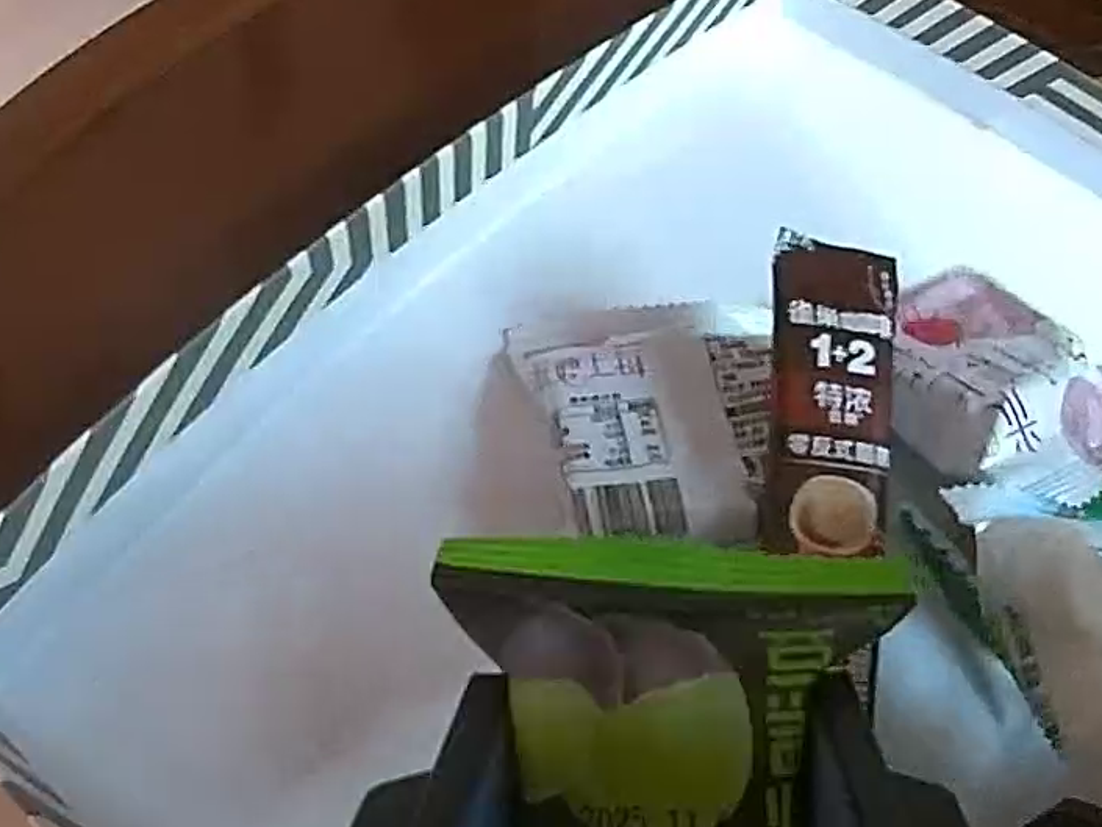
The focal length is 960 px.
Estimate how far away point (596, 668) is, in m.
0.11
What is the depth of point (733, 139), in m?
0.27
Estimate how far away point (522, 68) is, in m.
0.28
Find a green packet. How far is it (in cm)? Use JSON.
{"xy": [663, 673], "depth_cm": 10.7}
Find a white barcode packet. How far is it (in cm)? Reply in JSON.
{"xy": [629, 383], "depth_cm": 19.4}
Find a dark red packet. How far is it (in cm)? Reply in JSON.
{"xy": [827, 291], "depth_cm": 18.4}
